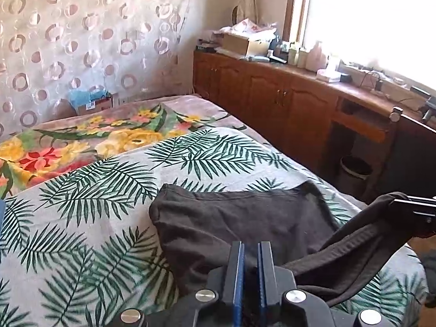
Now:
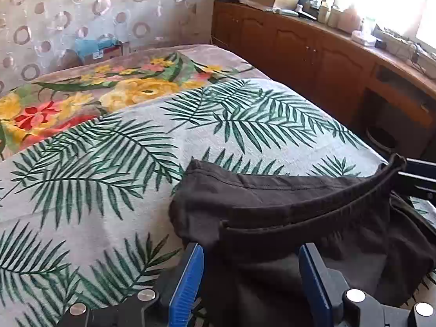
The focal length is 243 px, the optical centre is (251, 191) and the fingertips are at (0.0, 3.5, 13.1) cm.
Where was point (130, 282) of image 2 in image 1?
[124, 251]
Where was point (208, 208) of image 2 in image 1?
[172, 208]
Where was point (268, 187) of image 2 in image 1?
[212, 199]
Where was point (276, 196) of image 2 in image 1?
[217, 203]
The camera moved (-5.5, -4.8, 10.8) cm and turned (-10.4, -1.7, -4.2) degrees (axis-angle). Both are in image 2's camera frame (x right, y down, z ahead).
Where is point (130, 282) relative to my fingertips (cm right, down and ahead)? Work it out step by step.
In image 1: (124, 251)
Lens distortion: large, but it has little effect on this depth
Without the rotation = (124, 251) rotated by (10.4, 1.7, 4.2) degrees = (134, 196)
Shift in y = 196 − 282 = -86 px
Pixels from centre = 196 − 191 = 5 px
Depth = (focal length × move down − pixels from centre × move ahead) ÷ shift = (243 × (-4.8) − 5 × 10.8) ÷ (-86) = (-1166.4 − 54) ÷ (-86) = -1220.4 ÷ (-86) = 14.2 cm
Right of the camera ≈ -8.2 cm
Down from the camera ≈ 6.2 cm
From the fingertips = (right, down, depth) − fingertips = (-8.2, 6.2, 14.2) − (0.0, 3.5, 13.1) = (-8.2, 2.7, 1.1) cm
Is that point where the fingertips would close? no
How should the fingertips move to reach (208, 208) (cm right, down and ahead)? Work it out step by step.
In image 1: (172, 208)
Lens distortion: small
Without the rotation = (172, 208) rotated by (10.4, 1.7, 4.2) degrees = (180, 158)
Shift in y = 158 − 208 = -50 px
Pixels from centre = 158 − 191 = -33 px
Depth = (focal length × move down − pixels from centre × move ahead) ÷ shift = (243 × (-4.8) − (-33) × 10.8) ÷ (-50) = (-1166.4 − (-356.4)) ÷ (-50) = -810 ÷ (-50) = 16.2 cm
Right of the camera = (x − centre x) × depth ÷ focal length = (208 − 251) × 16.2 ÷ 243 = -2.9 cm
Down from the camera = (y − centre y) × depth ÷ focal length = (208 − 191) × 16.2 ÷ 243 = 1.1 cm
From the fingertips = (right, down, depth) − fingertips = (-2.9, 1.1, 16.2) − (0.0, 3.5, 13.1) = (-2.9, -2.4, 3.1) cm
Is that point where the fingertips would close? no
